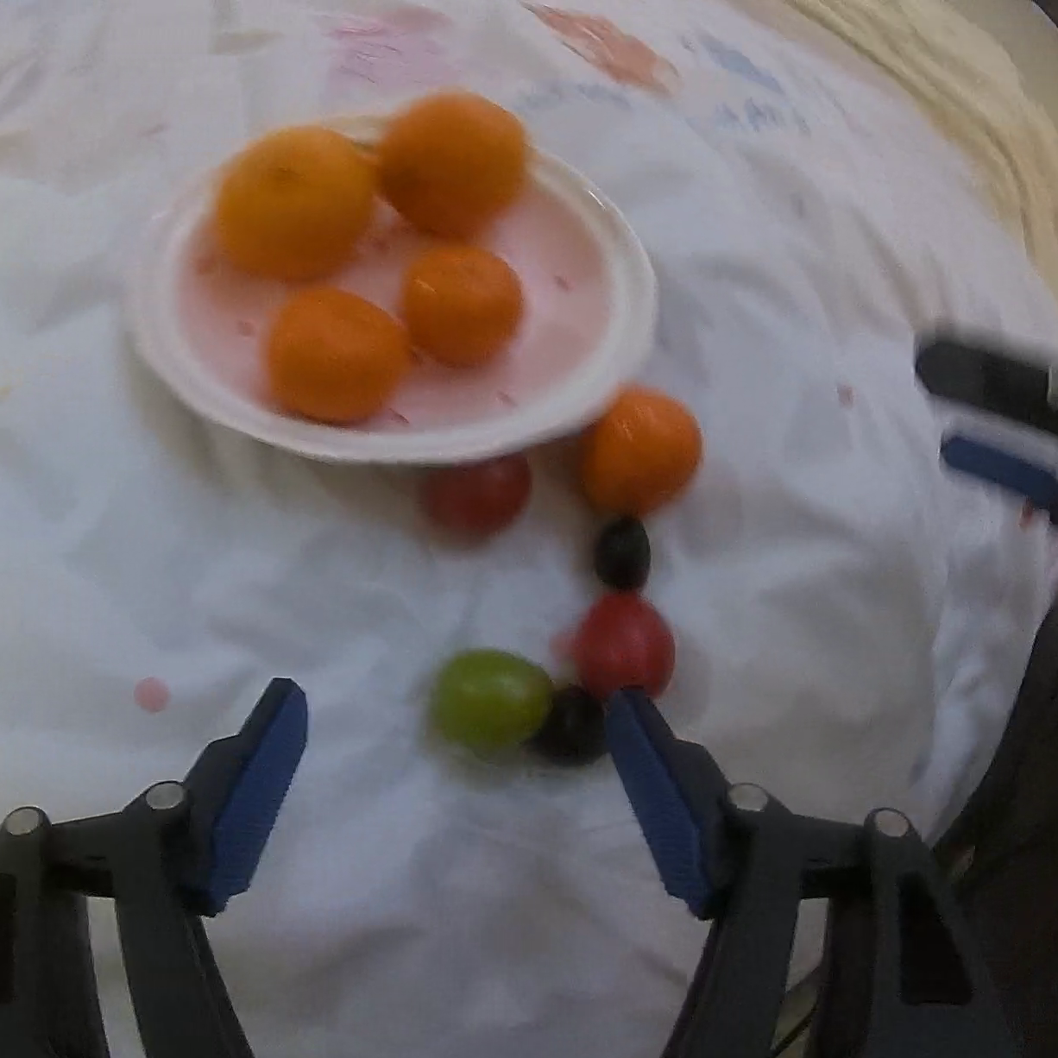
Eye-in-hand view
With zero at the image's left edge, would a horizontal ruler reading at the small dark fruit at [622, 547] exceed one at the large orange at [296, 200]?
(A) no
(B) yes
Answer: (B) yes
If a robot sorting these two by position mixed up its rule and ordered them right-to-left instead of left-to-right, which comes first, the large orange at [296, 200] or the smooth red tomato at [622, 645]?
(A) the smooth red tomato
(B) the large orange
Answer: (A) the smooth red tomato
